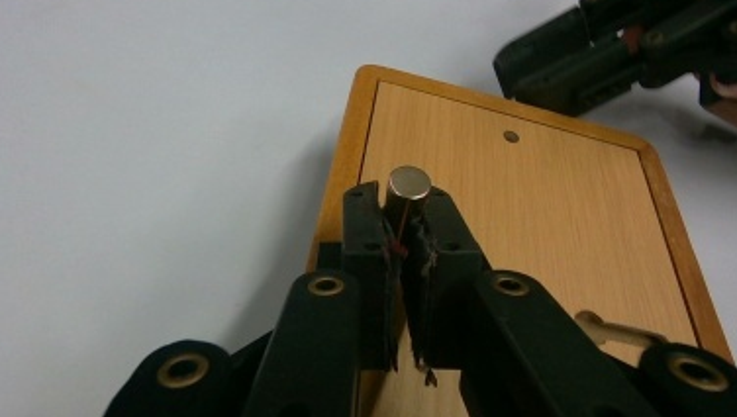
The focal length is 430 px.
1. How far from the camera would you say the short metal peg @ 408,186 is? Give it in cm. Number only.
8.6
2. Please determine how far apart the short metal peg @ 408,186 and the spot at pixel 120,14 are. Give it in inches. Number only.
9.2
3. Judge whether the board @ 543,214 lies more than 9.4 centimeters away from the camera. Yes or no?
Yes
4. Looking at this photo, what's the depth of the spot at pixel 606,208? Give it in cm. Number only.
13.7
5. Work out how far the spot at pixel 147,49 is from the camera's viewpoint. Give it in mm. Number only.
217
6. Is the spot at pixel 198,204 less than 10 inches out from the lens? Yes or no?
Yes
